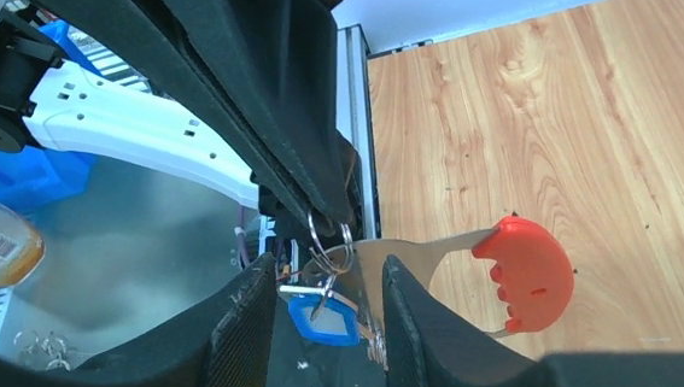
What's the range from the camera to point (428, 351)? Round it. 8 centimeters
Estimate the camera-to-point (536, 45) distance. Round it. 59 centimeters
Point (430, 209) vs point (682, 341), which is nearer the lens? point (682, 341)
